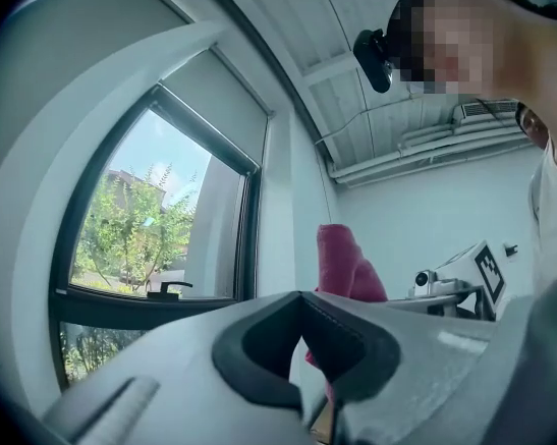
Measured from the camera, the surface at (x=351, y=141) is 1.8m away.
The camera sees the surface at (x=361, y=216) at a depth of 2.0m.
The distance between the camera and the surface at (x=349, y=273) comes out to 0.1m.
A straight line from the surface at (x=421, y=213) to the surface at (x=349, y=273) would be 2.3m long.
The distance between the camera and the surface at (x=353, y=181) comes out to 2.1m.
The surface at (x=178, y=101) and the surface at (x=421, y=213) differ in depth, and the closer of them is the surface at (x=178, y=101).
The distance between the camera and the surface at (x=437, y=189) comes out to 1.5m.
